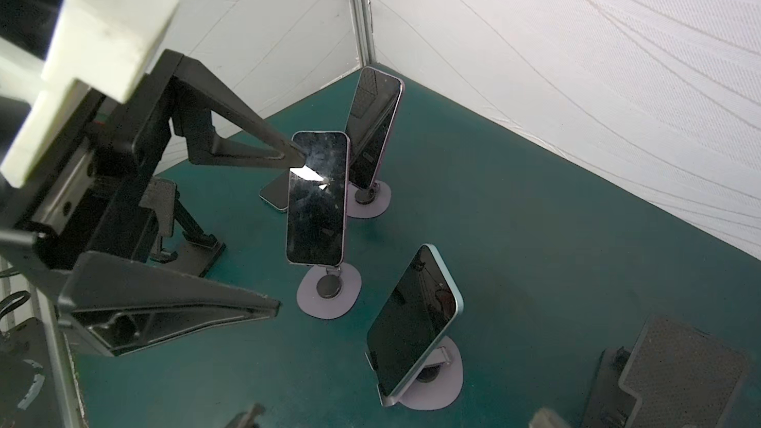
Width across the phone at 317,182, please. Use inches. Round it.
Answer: 3 inches
